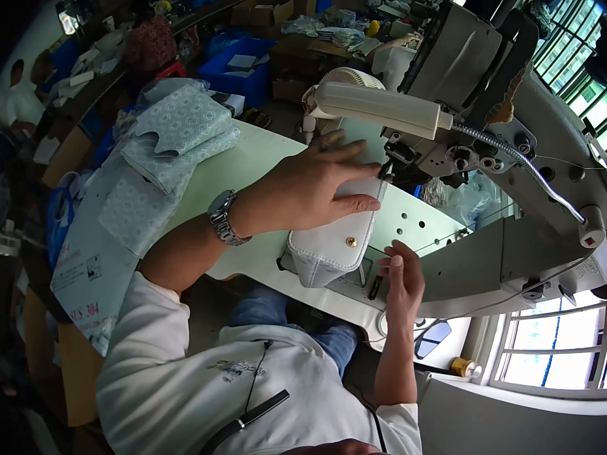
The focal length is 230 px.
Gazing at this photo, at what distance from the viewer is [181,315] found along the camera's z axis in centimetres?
28.2

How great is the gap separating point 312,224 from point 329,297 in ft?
1.652

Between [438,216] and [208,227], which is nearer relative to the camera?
[208,227]

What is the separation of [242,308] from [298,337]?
0.190 metres

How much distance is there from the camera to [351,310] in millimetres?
681

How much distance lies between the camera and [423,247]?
2.511ft

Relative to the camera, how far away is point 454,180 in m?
0.255

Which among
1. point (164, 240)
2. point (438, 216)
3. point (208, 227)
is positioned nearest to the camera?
point (208, 227)

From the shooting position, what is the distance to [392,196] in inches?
31.89

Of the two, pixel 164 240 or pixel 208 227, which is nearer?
pixel 208 227

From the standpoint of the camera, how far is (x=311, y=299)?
0.687m

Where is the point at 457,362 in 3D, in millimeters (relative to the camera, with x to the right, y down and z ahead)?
(531, 473, 582)

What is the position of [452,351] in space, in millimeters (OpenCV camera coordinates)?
(531, 452, 628)

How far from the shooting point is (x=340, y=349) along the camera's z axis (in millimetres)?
619

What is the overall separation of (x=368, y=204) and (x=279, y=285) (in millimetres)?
490

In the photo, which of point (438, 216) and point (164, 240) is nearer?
point (164, 240)

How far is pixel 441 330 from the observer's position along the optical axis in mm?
1042

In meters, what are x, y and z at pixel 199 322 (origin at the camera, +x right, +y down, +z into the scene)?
(-0.596, 0.531, 1.153)

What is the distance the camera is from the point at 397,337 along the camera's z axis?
34.9cm

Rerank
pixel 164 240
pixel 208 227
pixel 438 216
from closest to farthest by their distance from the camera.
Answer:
1. pixel 208 227
2. pixel 164 240
3. pixel 438 216

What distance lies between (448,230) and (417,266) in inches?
21.96

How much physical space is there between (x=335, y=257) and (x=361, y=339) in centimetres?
58.5

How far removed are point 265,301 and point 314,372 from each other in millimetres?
362
